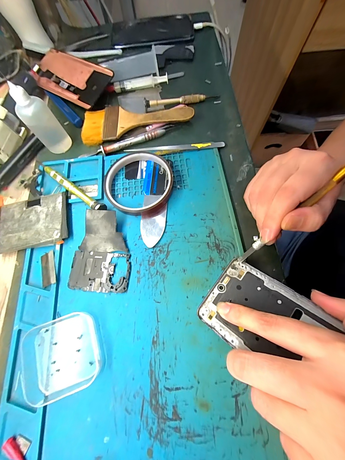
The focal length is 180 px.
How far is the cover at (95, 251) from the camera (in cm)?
20.2
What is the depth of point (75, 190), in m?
0.223
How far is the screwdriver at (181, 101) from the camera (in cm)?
27.4
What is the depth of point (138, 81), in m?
0.284
